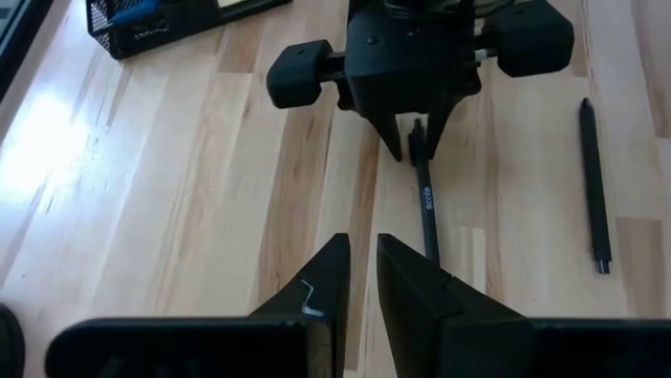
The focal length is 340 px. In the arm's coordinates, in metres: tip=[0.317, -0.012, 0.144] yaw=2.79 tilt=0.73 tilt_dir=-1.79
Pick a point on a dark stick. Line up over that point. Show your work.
Dark stick: at (588, 119)
Where the gripper would land: (377, 293)
Error right in the image ≈ 0.180 m
Error up in the image ≈ 0.134 m
Image right, in the arm's axes = (cos(yaw), sin(yaw)) = (cos(2.79), sin(2.79)) = (-0.939, 0.344)
Image up, in the arm's axes = (-sin(yaw), cos(yaw)) = (-0.344, -0.939)
Move = error right × image right + error up × image up = 0.180 × (-0.939, 0.344) + 0.134 × (-0.344, -0.939) = (-0.215, -0.064) m
New position = tip + move = (0.317, -0.012) + (-0.215, -0.064) = (0.102, -0.076) m
Distance to move = √((-0.215)² + (-0.064)²) = 0.224 m
Lined up already (within 0.02 m)? 0.224 ≥ 0.02, so no
